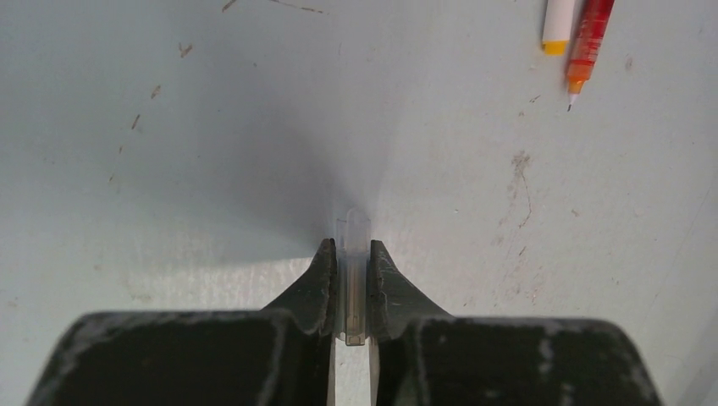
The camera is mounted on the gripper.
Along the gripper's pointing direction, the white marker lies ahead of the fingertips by 0.060m.
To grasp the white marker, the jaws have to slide right.
